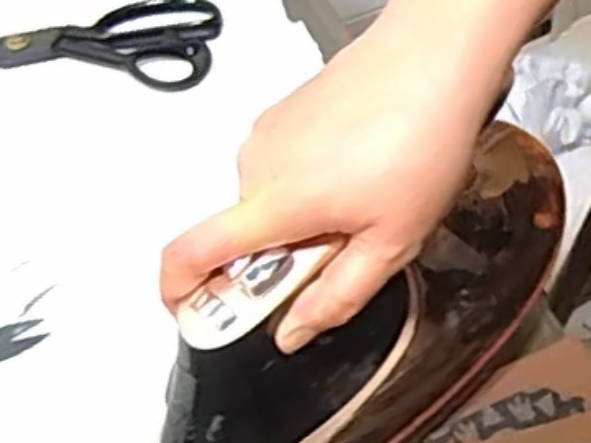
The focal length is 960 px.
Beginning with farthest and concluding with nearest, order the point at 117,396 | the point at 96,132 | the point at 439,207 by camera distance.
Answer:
1. the point at 96,132
2. the point at 117,396
3. the point at 439,207

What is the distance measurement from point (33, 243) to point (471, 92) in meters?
0.342

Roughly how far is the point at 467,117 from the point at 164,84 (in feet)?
1.172

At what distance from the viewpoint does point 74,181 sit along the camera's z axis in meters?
0.616

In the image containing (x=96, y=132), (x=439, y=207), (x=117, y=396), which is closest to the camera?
(x=439, y=207)

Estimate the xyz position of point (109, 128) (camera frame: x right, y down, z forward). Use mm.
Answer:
(-120, -61, 641)

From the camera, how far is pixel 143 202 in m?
0.603

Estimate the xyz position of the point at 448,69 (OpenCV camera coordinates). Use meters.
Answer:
(0.054, -0.053, 0.332)

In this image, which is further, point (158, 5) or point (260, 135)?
point (158, 5)

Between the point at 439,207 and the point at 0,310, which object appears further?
the point at 0,310

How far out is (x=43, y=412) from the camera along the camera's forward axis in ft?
1.787

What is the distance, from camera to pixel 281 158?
1.150ft

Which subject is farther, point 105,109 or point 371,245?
point 105,109

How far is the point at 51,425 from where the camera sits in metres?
0.542

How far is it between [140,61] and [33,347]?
0.700 ft

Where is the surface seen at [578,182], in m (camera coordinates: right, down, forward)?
(0.450, -0.061, 1.496)

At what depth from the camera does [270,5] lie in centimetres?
68.4

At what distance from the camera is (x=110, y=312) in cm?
56.6

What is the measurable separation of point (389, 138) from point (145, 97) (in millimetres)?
346

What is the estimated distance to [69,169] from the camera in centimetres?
62.3

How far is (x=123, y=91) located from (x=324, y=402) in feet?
1.053

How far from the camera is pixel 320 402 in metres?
0.415

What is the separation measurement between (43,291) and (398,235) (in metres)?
0.293
